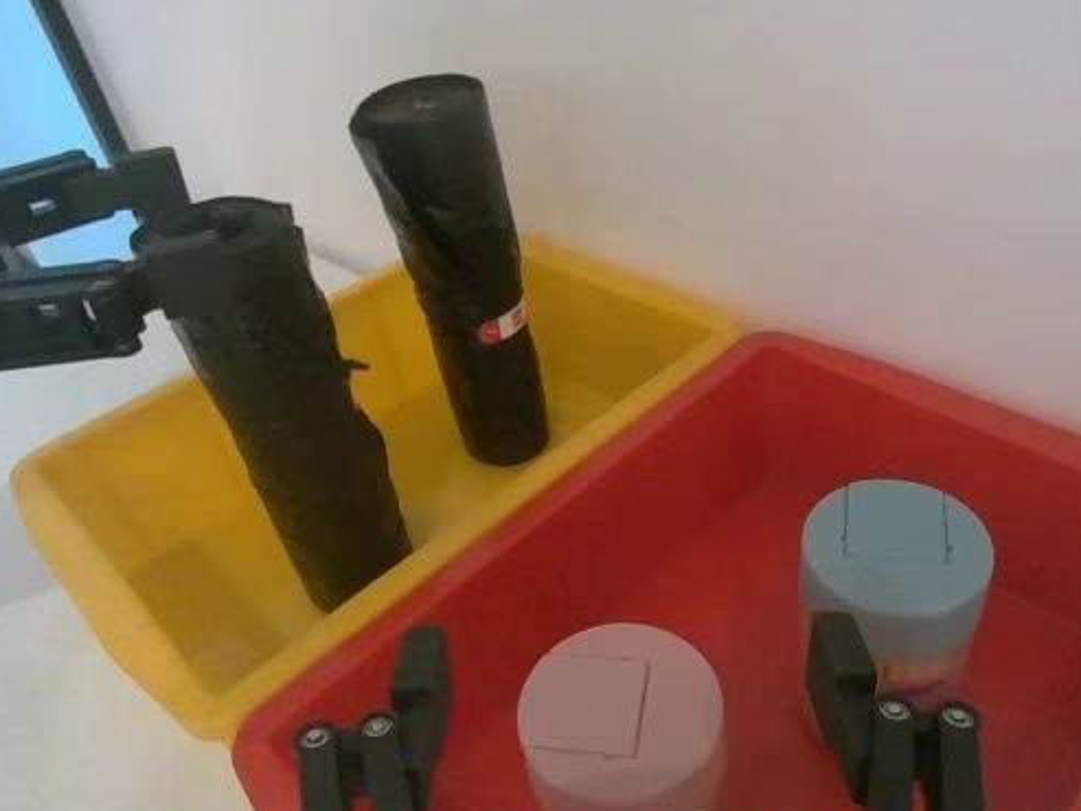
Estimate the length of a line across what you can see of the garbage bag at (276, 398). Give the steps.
Physical span ≈ 4.3 cm
Endpoints: (226, 424), (347, 362)
Span in the image = √((347 - 226)² + (424 - 362)²) = 136 px
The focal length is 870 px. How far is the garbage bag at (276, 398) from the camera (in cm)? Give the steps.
Distance from the camera = focal length × physical span / span in the image = 870 × 4.3 / 136 = 27.5 cm
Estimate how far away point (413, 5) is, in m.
0.398
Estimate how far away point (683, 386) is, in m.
0.316
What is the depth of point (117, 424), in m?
0.344
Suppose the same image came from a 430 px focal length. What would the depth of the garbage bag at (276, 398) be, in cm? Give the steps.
Distance from the camera = focal length × physical span / span in the image = 430 × 4.3 / 136 = 13.6 cm
